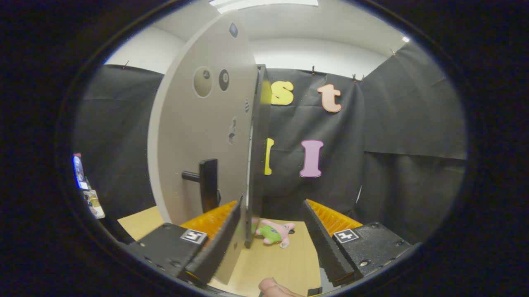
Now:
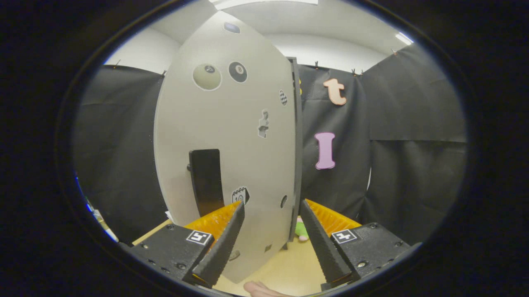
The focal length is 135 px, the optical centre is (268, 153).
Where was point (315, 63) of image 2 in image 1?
[312, 68]
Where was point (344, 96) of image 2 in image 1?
[340, 103]
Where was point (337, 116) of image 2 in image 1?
[329, 124]
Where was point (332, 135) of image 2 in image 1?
[320, 143]
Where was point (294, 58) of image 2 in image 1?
[262, 66]
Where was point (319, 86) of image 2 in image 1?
[313, 92]
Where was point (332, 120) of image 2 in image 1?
[322, 128]
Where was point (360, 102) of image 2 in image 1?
[358, 109]
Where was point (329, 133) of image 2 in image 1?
[317, 141]
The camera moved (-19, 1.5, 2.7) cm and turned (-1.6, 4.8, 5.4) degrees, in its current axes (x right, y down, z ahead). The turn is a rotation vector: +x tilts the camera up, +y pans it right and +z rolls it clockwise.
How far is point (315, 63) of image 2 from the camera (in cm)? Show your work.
In image 1: (312, 68)
Lens distortion: too large to triangulate
Depth by eye ≈ 87.8 cm
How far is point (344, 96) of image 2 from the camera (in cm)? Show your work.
In image 1: (340, 103)
Lens distortion: too large to triangulate
Depth by eye ≈ 90.5 cm
